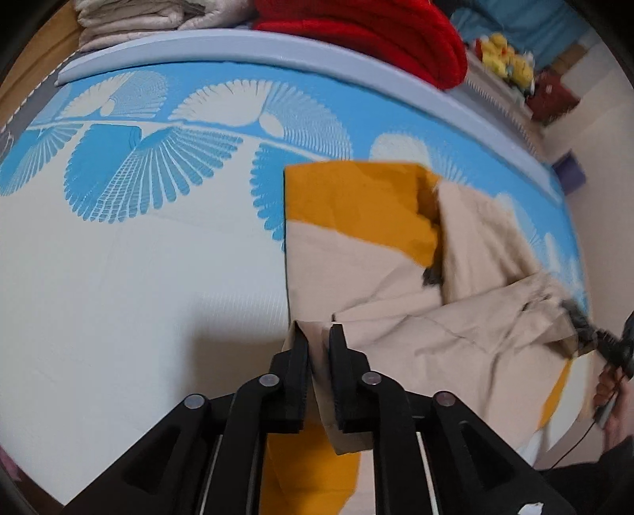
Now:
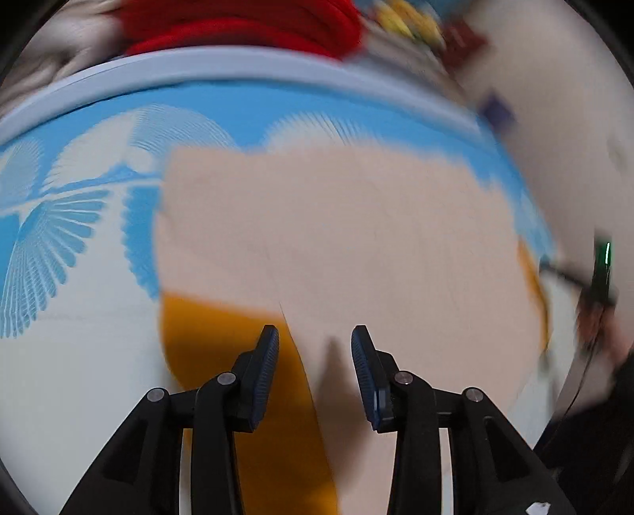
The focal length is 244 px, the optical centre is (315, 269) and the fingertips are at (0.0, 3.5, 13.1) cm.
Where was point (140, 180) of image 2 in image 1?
[271, 140]
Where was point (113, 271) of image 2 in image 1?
[239, 201]
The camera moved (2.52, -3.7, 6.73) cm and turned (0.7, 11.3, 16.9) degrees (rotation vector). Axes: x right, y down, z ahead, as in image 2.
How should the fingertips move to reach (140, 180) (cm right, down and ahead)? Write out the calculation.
Match in image 1: (271, 140)
Lens distortion: too large to triangulate
Estimated depth: about 18.7 cm
Right of the camera: about -17.6 cm
Down from the camera: about -9.0 cm
From the fingertips = (right, down, depth) - fingertips = (-17.6, -9.0, 18.7) - (0.0, 3.5, 13.1) = (-17.6, -12.5, 5.6) cm
Between the fingers? no
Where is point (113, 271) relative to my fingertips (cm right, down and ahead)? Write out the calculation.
Match in image 1: (239, 201)
Lens distortion: too large to triangulate
Estimated depth: about 14.9 cm
Right of the camera: about -16.5 cm
Down from the camera: about 0.2 cm
From the fingertips = (right, down, depth) - fingertips = (-16.5, 0.2, 14.9) - (0.0, 3.5, 13.1) = (-16.5, -3.3, 1.8) cm
Between the fingers? no
